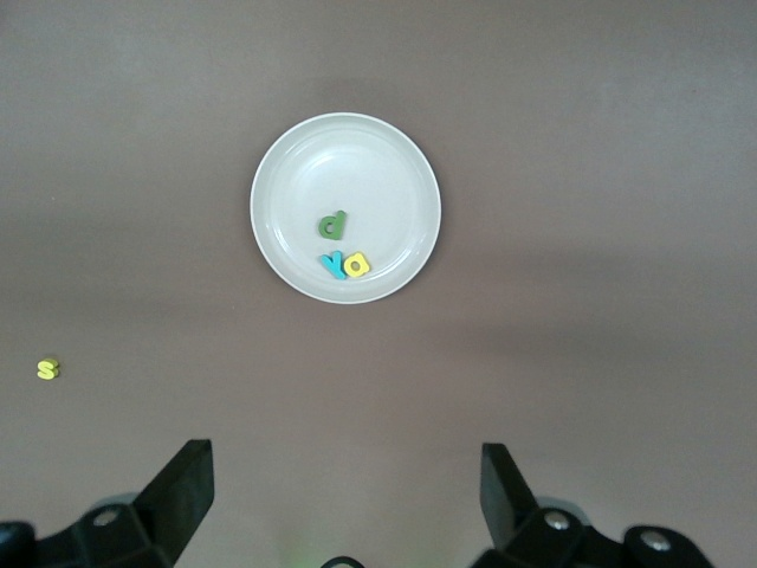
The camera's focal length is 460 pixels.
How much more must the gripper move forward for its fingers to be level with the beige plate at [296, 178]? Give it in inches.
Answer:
13.3 inches
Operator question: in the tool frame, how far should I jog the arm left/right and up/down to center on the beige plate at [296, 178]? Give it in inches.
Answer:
Left by 3.0 inches and up by 5.3 inches
